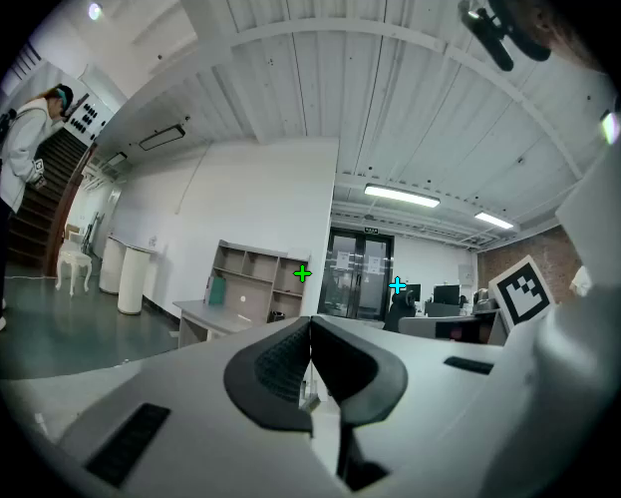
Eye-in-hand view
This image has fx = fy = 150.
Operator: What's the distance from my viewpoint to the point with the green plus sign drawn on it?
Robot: Around 130 centimetres
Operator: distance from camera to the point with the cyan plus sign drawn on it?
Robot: Around 359 centimetres
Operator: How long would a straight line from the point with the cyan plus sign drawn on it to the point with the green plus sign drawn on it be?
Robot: Around 339 centimetres
